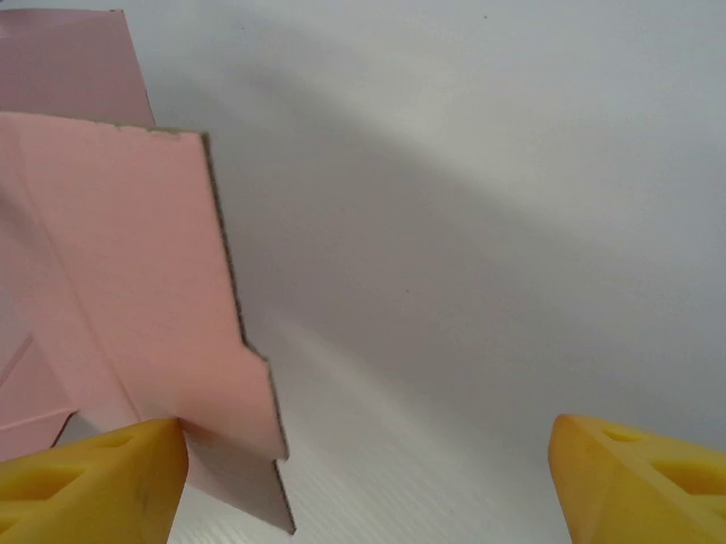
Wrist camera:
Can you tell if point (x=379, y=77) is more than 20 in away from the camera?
nope
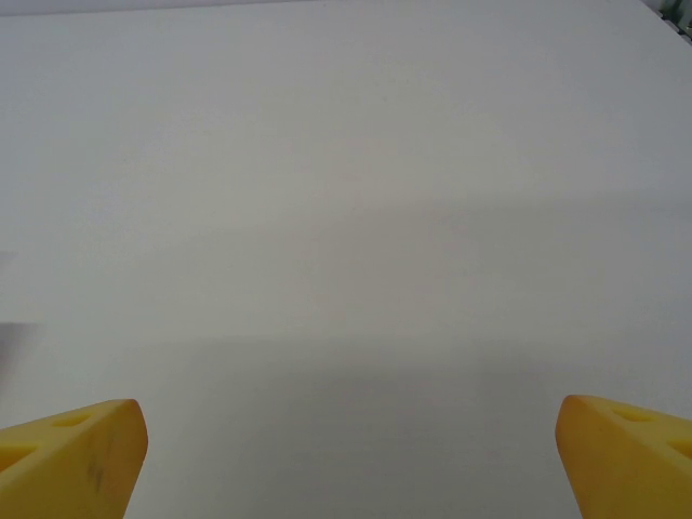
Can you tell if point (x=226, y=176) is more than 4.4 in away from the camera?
yep
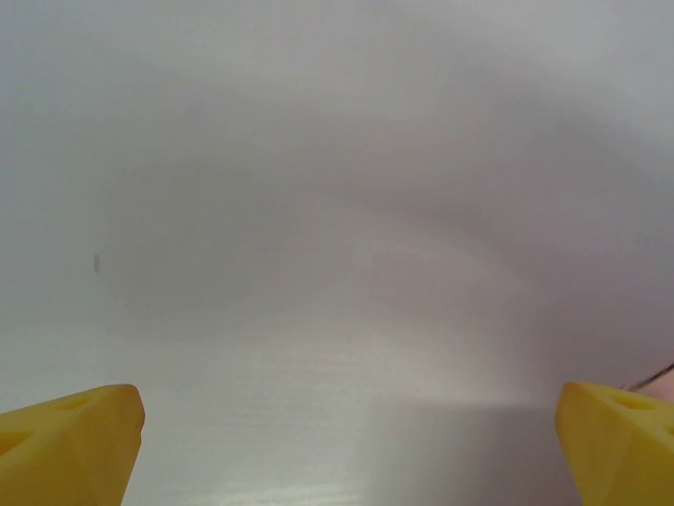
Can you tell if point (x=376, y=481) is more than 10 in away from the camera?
nope
